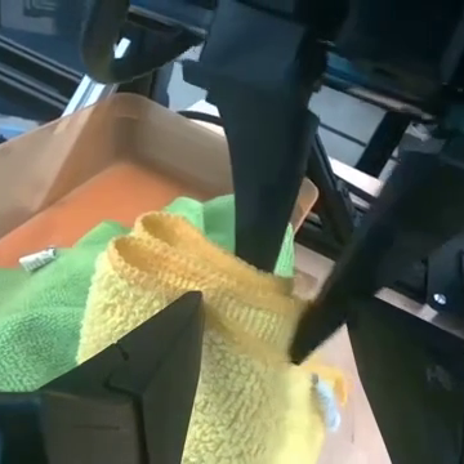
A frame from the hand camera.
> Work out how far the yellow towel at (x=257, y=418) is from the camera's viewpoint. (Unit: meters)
0.112 metres.
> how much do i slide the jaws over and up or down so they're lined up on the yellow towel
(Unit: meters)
Left by 0.005 metres, down by 0.030 metres.
